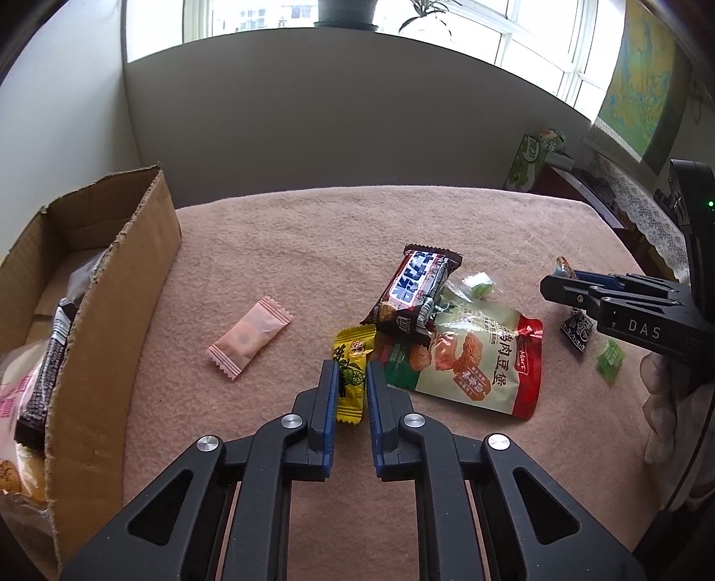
Operator: Taking depth into account, what's the distance between point (269, 402) and point (257, 169)? Use cm. Number only.
Robot: 61.3
Operator: From where the camera sits, does point (539, 185) lie nearer than point (257, 169)?
Robot: no
Operator: distance camera point (572, 387)
Use cm. Number only.
Robot: 13.4
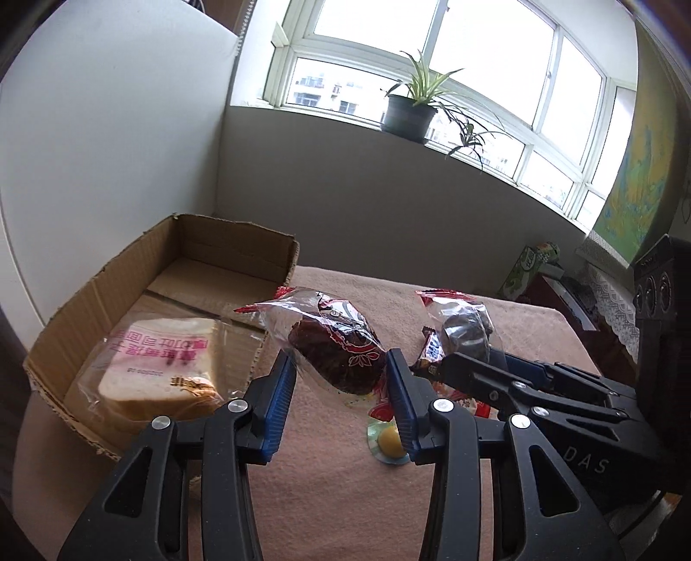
Operator: Taking depth into account, what's the distance between point (239, 282) and point (337, 392)? Use cm. Number only.
Robot: 22.4
Operator: From where the camera sits, does point (239, 282) lie nearer than point (337, 392)?
Robot: no
Operator: distance camera point (182, 92)
Use cm. Number only.
Robot: 30.8
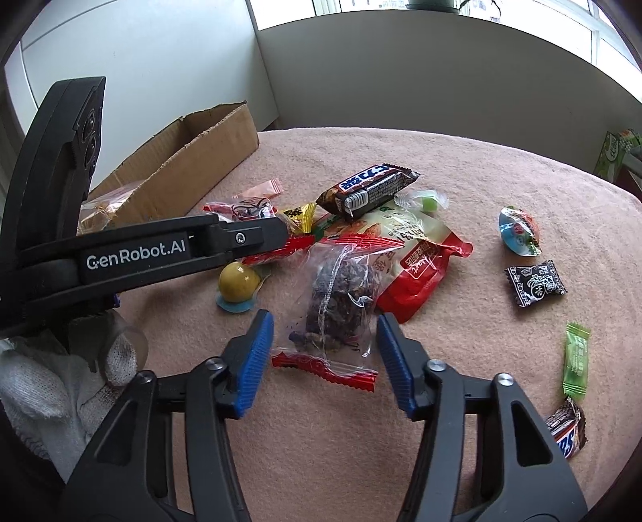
Operator: Taking depth into account, what's the distance between point (422, 353) and point (232, 145)? Use cm. Number only.
Robot: 26.5
Operator: From where the camera sits, does point (256, 374) lie nearer than point (182, 306)?
Robot: yes
Operator: distance camera point (515, 261)
Use cm. Number only.
Robot: 12.9
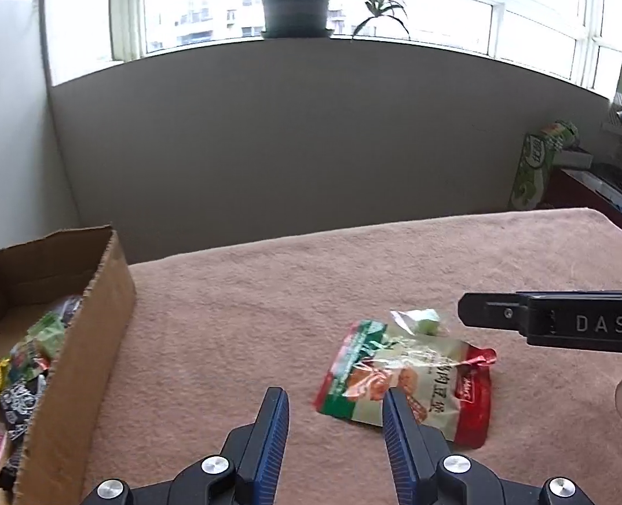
Operator: Taking depth into account, what's the distance between point (106, 128) and point (449, 347)? Use cm. Number only.
Robot: 68.1
Operator: From where the camera sits, does point (106, 128) lie nearer than point (574, 87)?
Robot: yes
Operator: distance camera point (320, 307)
Use cm. Number only.
Robot: 24.9
